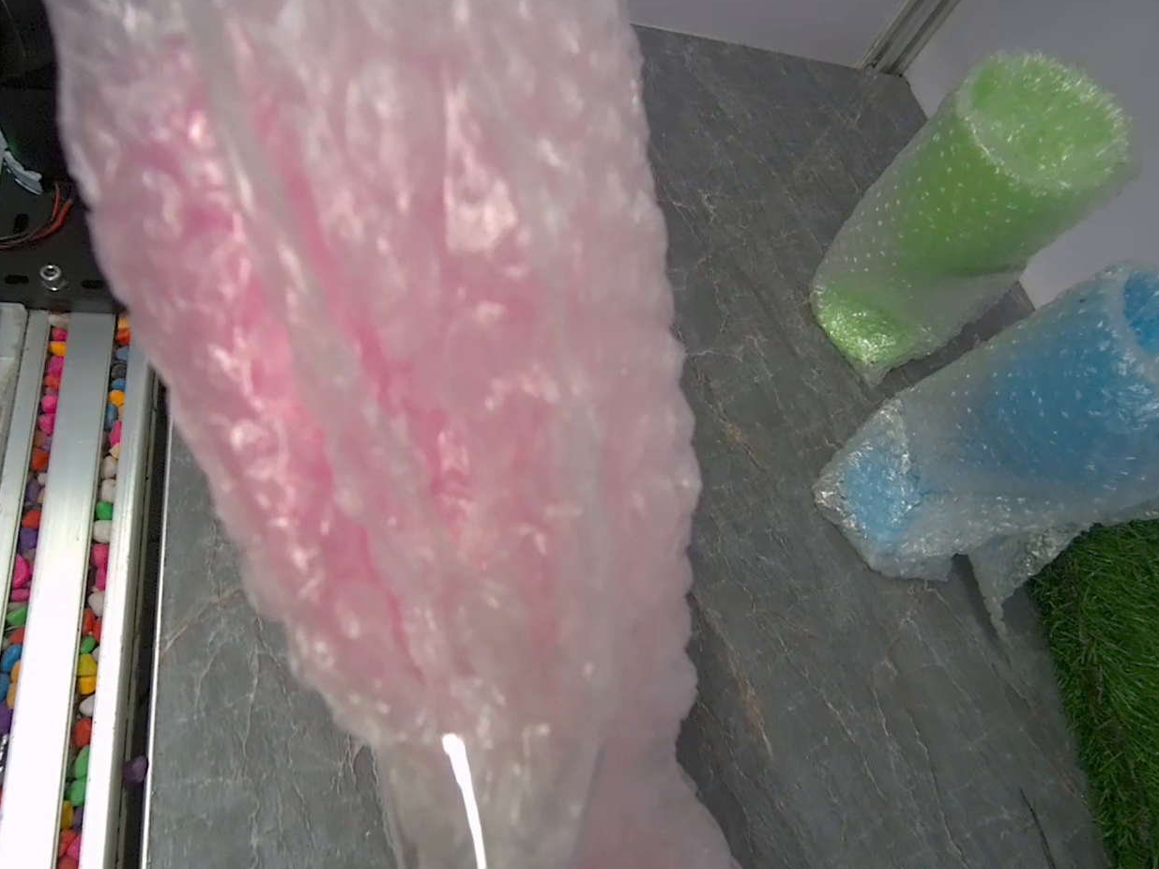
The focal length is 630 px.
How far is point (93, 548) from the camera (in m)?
0.300
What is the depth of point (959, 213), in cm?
33.3
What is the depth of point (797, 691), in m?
0.359
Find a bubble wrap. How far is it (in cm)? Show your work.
Position in the image: (1015, 158)
Edges: (907, 147), (1020, 273)
Span in the image = sqrt((1020 - 907)^2 + (273 - 147)^2) = 169 px
Physical span ≈ 9.0 cm
Distance = focal length * physical span / span in the image = 630 * 9.0 / 169 = 33.6 cm
